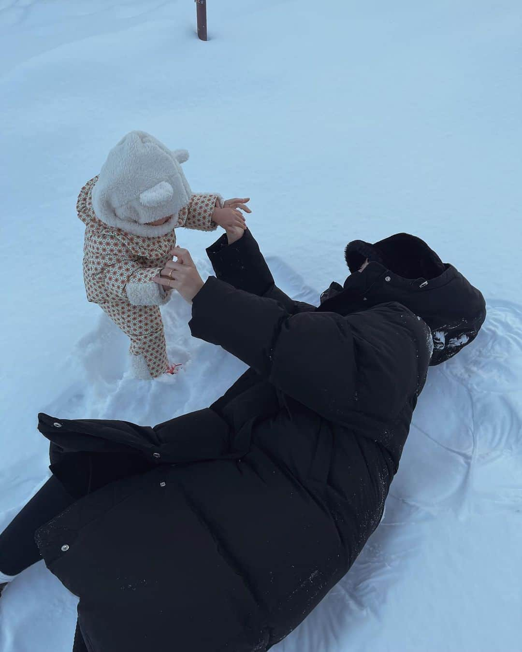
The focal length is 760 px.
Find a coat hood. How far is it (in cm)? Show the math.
Pixel: (411, 290)
Endpoints: (344, 257), (483, 322)
Apparent span = √((483 − 344)² + (322 − 257)²) = 153 px
True span ≈ 39.8 cm
Depth = focal length × true span / apparent span = 760 × 39.8 / 153 = 197.7 cm
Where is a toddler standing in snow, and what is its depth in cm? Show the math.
Pixel: (141, 238)
Endpoints: (135, 374), (152, 137)
Apparent span = √((152 − 135)² + (374 − 137)²) = 238 px
True span ≈ 59.8 cm
Depth = focal length × true span / apparent span = 760 × 59.8 / 238 = 191.0 cm
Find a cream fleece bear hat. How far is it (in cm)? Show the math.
Pixel: (141, 186)
Endpoints: (123, 230), (158, 141)
Apparent span = √((158 − 123)² + (230 − 141)²) = 96 px
True span ≈ 22.8 cm
Depth = focal length × true span / apparent span = 760 × 22.8 / 96 = 180.5 cm
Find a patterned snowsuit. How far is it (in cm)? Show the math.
Pixel: (135, 272)
Endpoints: (96, 177), (149, 372)
Apparent span = √((149 − 96)² + (372 − 177)²) = 202 px
True span ≈ 52.3 cm
Depth = focal length × true span / apparent span = 760 × 52.3 / 202 = 196.8 cm
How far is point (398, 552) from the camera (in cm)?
175.3
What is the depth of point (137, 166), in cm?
178.6
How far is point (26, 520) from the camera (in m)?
1.709
